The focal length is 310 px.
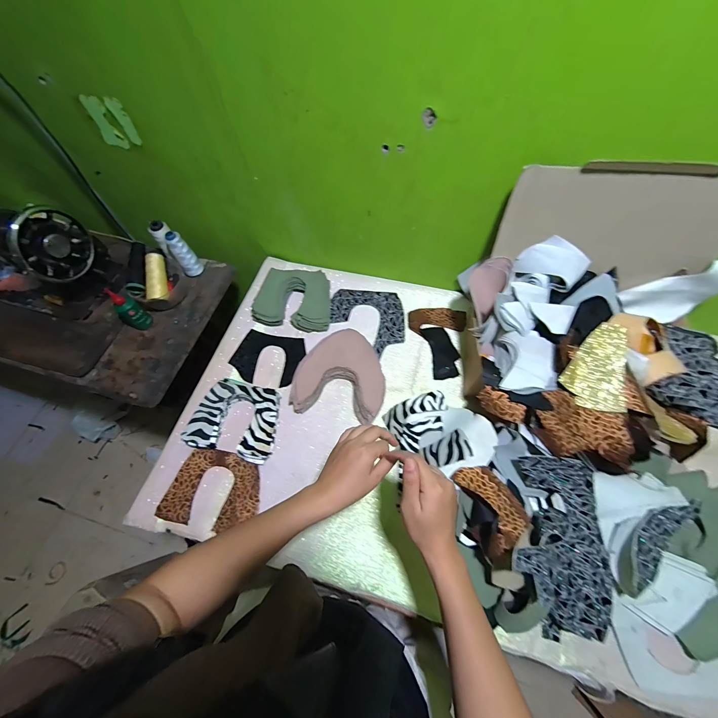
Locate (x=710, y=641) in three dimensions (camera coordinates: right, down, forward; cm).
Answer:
(45.5, 36.6, 40.5)

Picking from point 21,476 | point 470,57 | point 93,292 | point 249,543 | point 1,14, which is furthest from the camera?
point 21,476

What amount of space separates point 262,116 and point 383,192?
224mm

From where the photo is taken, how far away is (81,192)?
29.77 inches

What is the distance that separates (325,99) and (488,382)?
48.4cm

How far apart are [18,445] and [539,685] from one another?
2.06m

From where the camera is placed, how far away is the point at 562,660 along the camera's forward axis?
0.42m

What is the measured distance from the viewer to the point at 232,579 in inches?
12.98

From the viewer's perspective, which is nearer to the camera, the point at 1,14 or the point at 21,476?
the point at 1,14

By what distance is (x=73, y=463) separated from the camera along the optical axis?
129.2 cm

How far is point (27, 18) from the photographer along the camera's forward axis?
467 millimetres

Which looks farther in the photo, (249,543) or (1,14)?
(1,14)

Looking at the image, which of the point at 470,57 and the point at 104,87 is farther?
the point at 104,87

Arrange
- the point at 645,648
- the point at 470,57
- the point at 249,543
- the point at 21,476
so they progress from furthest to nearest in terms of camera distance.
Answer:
the point at 21,476
the point at 645,648
the point at 470,57
the point at 249,543

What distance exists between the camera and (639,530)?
1.429 feet

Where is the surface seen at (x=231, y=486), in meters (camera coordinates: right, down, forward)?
(-0.225, 0.225, 0.552)

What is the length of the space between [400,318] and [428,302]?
0.07 meters

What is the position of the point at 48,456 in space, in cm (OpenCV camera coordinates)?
(-131.6, 41.5, 132.6)

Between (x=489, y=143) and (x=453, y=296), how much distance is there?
29.5 centimetres

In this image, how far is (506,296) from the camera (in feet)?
1.64

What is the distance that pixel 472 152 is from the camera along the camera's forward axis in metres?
0.47

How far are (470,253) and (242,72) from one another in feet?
1.53

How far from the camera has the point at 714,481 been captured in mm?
472
